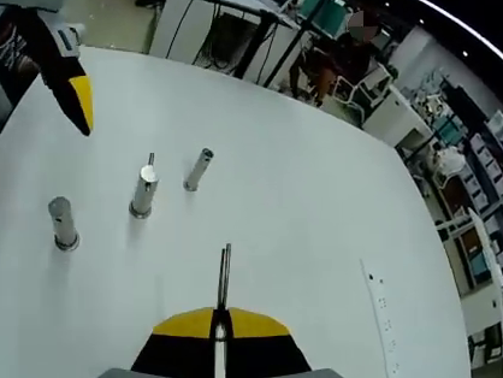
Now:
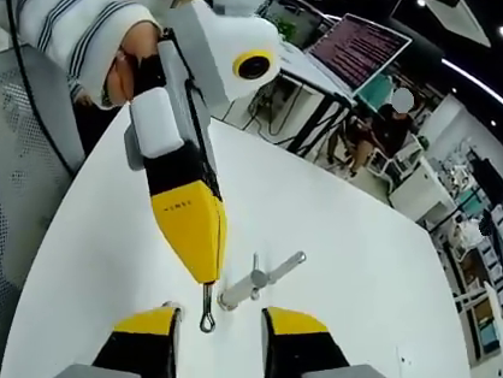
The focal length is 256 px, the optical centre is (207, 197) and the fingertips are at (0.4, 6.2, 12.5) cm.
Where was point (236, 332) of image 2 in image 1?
[150, 239]
